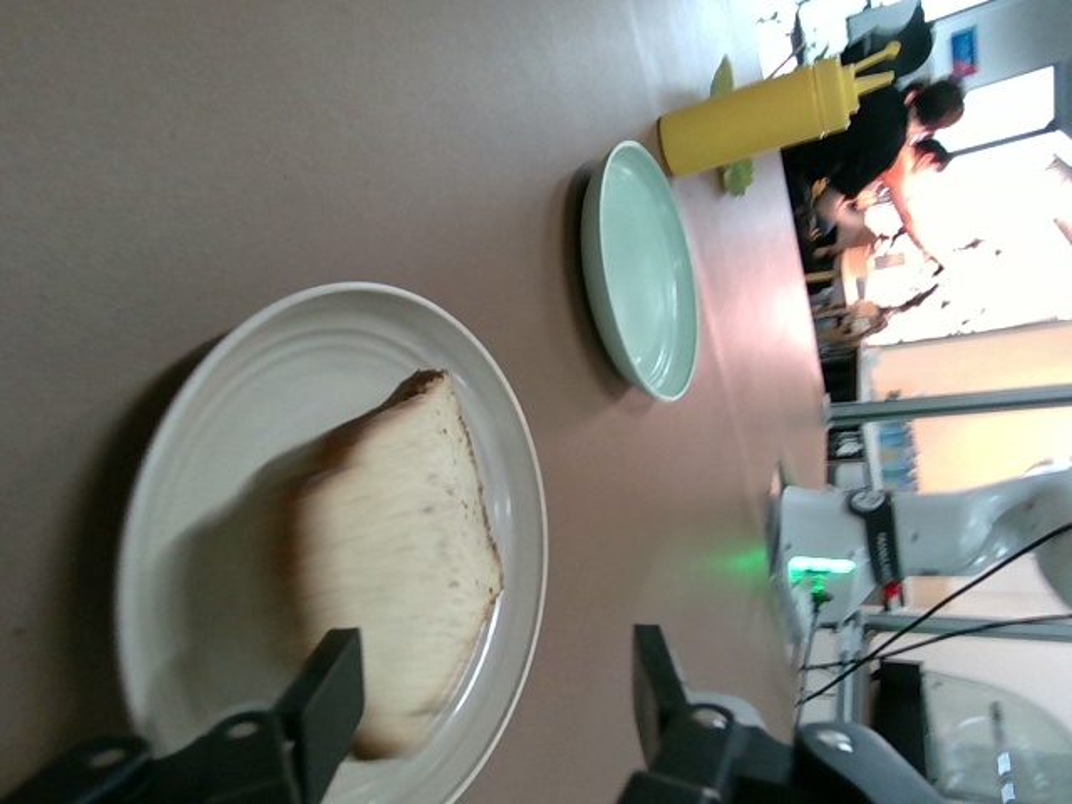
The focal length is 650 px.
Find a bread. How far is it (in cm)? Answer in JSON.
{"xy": [392, 551], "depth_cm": 20.0}
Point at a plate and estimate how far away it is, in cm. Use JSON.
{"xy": [633, 247], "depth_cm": 53.0}
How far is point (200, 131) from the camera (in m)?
0.22
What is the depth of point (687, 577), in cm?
58.1
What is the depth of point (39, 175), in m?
0.17
